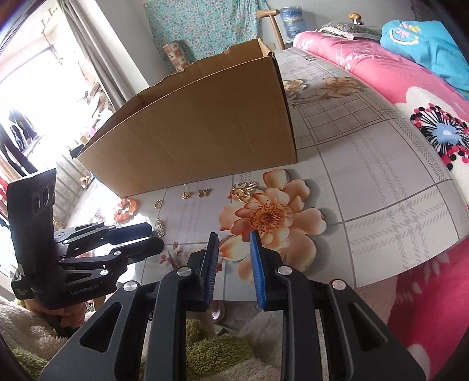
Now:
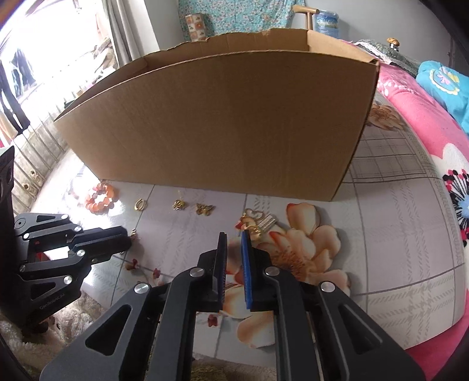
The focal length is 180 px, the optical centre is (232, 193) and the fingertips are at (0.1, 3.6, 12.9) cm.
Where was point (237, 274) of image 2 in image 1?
[233, 227]
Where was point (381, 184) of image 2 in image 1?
[341, 139]
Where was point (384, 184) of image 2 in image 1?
[344, 138]
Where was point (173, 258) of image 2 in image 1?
[187, 231]
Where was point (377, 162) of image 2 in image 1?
[336, 124]
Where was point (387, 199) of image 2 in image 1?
[348, 147]
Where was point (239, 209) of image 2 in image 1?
[229, 185]
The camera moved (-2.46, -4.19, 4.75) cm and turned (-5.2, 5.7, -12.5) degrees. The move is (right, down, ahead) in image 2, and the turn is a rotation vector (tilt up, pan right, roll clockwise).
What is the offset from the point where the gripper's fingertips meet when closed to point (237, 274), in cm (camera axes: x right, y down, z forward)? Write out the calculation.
Match in image 1: (233, 227)
Lens distortion: too large to triangulate
Estimated depth ≈ 11.8 cm
Right of the camera ≈ 0.4 cm
Down from the camera ≈ 5.6 cm
Offset = (right, down, depth) − fingertips = (0.4, 5.6, 11.8) − (0.1, 3.6, 12.9) = (0.3, 2.0, -1.1) cm
Would closing now pinch that exact spot? maybe
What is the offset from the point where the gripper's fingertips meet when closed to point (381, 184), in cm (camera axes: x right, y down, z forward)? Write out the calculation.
Match in image 1: (341, 139)
Lens distortion: too large to triangulate
Estimated depth ≈ 12.6 cm
Right of the camera ≈ 14.0 cm
Down from the camera ≈ -0.9 cm
Offset = (right, down, depth) − fingertips = (14.0, -0.9, 12.6) − (0.1, 3.6, 12.9) = (13.9, -4.5, -0.3) cm
Would closing now pinch that exact spot? no
